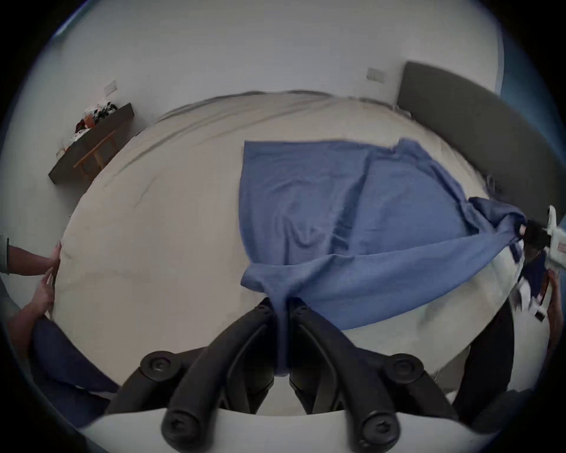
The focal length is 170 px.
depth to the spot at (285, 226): 237 millimeters
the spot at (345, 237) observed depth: 226 millimeters
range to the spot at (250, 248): 225 millimeters
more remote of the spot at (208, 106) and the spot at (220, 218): the spot at (208, 106)
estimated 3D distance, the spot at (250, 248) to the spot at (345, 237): 134 millimeters
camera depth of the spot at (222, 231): 244 millimeters
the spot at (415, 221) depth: 235 millimeters
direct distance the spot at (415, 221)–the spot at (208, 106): 1046 millimeters
